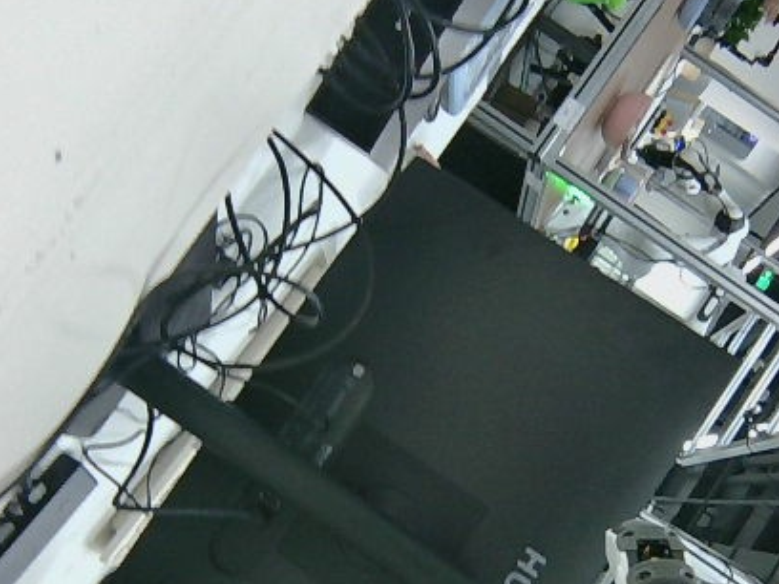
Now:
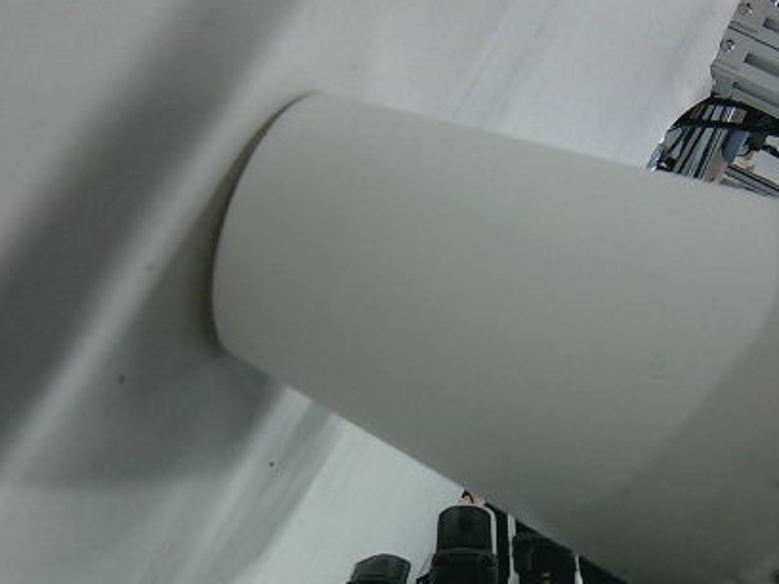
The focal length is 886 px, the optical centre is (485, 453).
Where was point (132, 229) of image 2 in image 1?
out of view
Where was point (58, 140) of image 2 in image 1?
out of view
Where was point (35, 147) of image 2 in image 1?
out of view
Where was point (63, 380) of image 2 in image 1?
out of view
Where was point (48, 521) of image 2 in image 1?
out of view
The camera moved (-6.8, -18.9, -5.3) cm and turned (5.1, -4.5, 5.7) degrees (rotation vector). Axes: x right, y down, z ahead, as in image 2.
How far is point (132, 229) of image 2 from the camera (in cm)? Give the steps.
Same point in image 1: out of view, so can't triangulate
Depth by eye ≈ 13.1 cm
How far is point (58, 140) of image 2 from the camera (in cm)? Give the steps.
Same point in image 1: out of view, so can't triangulate
Depth by eye ≈ 10.8 cm
